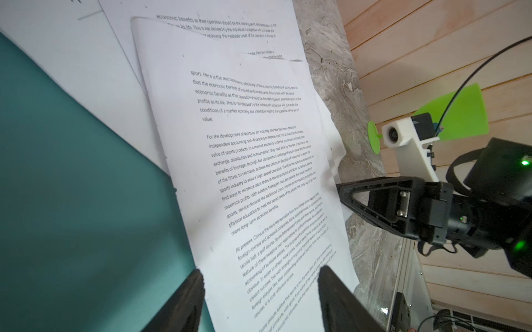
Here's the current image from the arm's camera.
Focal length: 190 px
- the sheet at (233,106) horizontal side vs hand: Left.
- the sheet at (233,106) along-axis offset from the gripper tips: 11.1 cm.
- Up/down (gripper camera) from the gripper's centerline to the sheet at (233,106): Up.
